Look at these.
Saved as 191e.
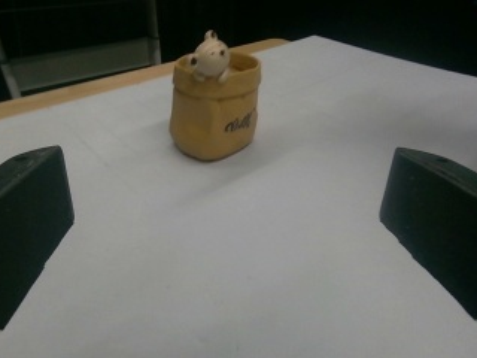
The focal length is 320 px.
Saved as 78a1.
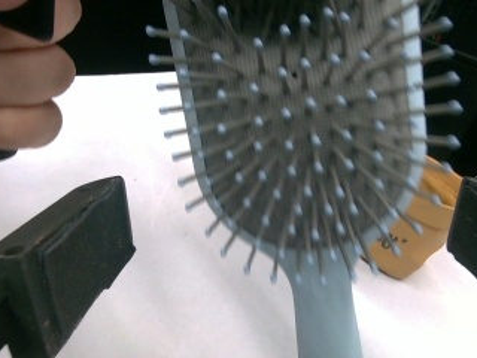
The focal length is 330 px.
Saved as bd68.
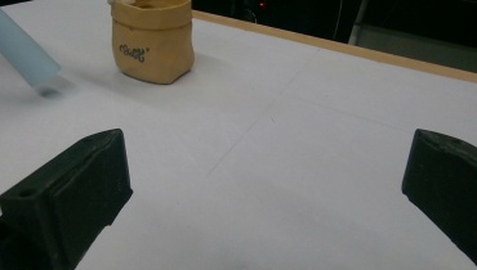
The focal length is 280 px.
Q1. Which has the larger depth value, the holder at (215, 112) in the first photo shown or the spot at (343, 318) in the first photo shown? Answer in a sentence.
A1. It's the holder at (215, 112) in the first photo shown.

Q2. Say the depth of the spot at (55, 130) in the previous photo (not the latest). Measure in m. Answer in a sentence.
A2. That's 0.140 m.

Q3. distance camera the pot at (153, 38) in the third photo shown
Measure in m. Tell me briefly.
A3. Roughly 0.260 m.

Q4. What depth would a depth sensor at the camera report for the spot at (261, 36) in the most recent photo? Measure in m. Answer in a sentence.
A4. It's 0.421 m away.

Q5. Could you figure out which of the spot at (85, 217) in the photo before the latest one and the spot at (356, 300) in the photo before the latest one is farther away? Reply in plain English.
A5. Farther: the spot at (356, 300) in the photo before the latest one

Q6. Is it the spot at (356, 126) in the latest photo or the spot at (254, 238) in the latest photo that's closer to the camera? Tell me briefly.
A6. Looks like the spot at (254, 238) in the latest photo.

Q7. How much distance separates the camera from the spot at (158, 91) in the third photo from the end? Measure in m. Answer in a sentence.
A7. It's roughly 0.415 m from the lens.

